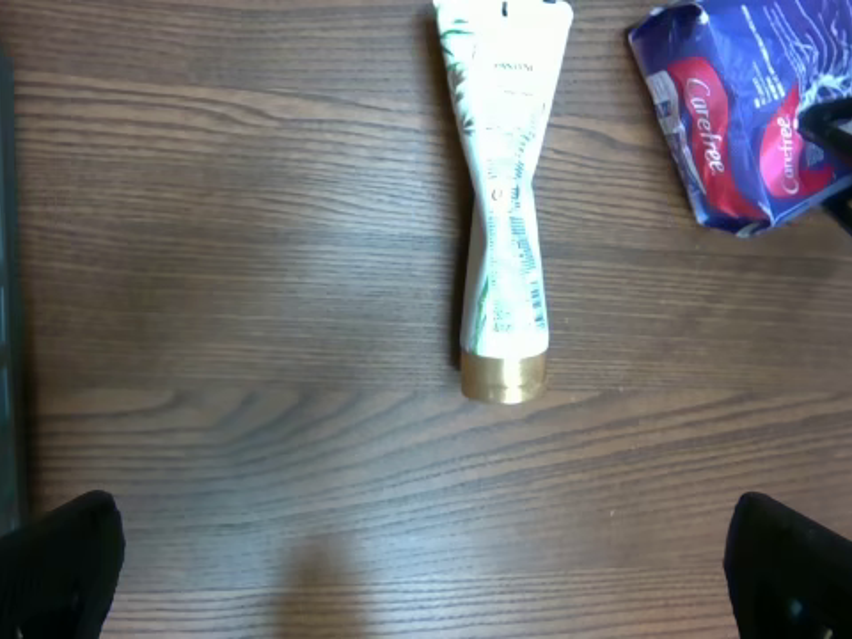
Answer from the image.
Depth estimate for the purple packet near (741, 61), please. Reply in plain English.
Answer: About 28.4 cm from the camera.
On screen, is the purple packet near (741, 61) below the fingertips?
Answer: No.
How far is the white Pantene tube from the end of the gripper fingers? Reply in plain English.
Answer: I'd put it at 25.9 cm.
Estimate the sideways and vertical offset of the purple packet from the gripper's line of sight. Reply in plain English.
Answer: 16.2 cm right and 6.3 cm up.
